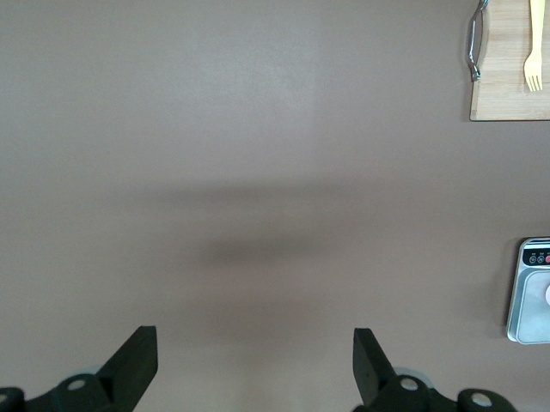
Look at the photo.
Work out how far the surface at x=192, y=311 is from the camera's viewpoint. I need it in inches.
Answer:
22.7 inches
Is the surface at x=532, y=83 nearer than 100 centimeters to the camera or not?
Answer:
yes
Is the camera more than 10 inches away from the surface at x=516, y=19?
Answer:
yes
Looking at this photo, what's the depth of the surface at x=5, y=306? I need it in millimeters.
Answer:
554 millimeters
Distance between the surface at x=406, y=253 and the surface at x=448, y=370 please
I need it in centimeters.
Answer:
26.9 centimeters
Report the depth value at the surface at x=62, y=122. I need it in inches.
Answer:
19.3 inches
